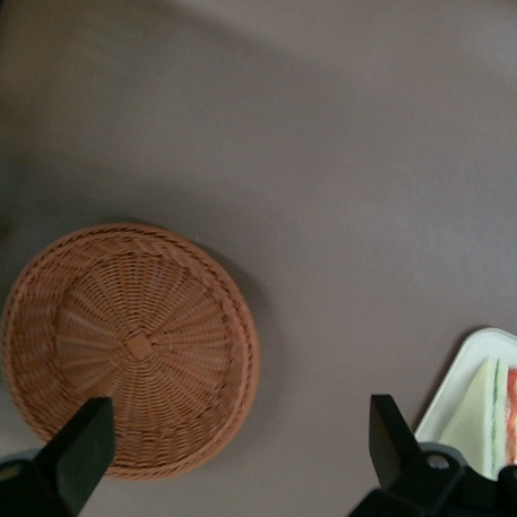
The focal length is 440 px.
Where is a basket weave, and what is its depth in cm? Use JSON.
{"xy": [122, 312], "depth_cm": 51.9}
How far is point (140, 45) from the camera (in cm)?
49.8
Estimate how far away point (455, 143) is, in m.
0.490
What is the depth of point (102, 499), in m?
0.564
